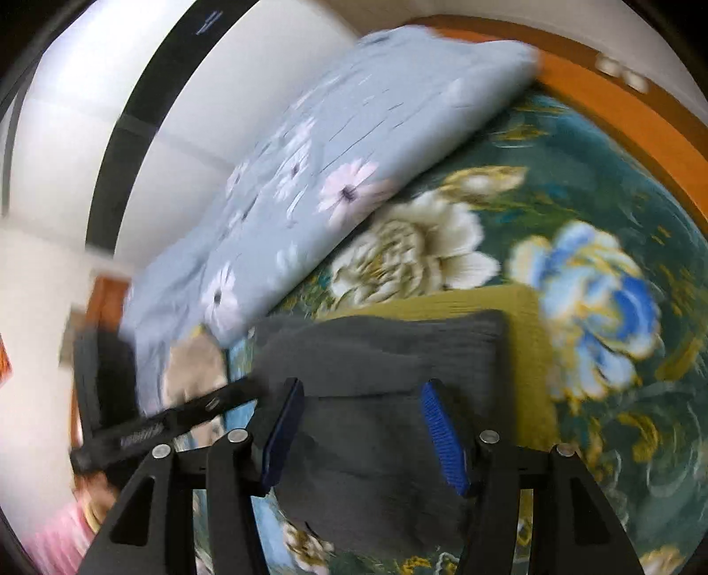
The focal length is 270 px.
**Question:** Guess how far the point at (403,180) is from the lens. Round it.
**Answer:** It's roughly 37 cm from the lens.

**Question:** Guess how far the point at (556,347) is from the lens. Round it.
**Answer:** It's roughly 22 cm from the lens.

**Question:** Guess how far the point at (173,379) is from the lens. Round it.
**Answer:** It's roughly 74 cm from the lens.

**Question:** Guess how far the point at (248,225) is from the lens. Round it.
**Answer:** It's roughly 65 cm from the lens.

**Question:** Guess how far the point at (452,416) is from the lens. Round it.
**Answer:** It's roughly 9 cm from the lens.

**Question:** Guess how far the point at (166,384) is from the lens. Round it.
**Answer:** It's roughly 75 cm from the lens.

